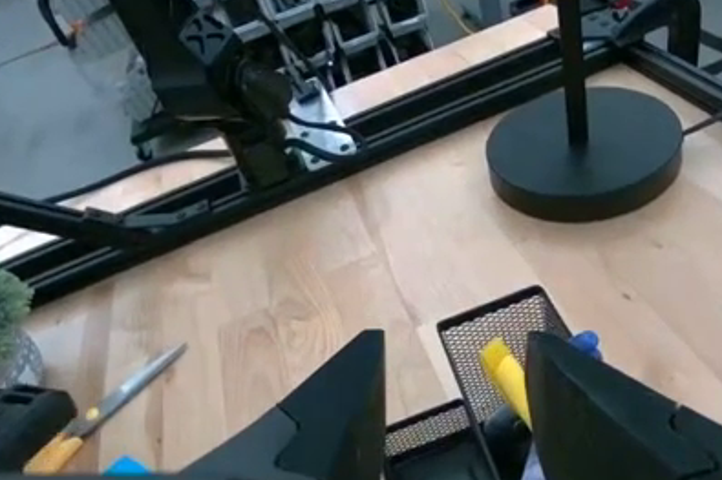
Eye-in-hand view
[request] Estimate the distance from the fingertips to the yellow-handled scissors. In cm, please.
[reply] 27.8
